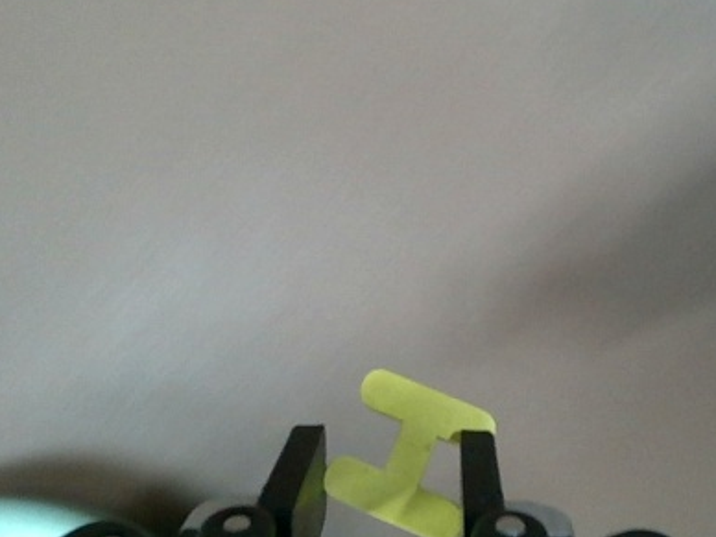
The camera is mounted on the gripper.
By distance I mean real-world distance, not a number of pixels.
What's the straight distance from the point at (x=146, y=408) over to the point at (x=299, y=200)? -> roughly 9.4cm
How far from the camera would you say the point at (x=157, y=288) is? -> roughly 25.7cm
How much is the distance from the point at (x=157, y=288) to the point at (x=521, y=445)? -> roughly 13.5cm
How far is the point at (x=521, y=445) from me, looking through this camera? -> roughly 23.8cm
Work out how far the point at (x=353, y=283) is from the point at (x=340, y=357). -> roughly 2.6cm
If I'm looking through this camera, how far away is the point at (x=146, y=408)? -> roughly 26.5cm
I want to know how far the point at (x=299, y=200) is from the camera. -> roughly 24.0cm
